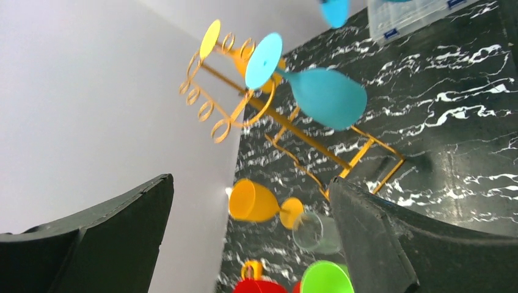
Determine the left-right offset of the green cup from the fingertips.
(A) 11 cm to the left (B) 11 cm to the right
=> B
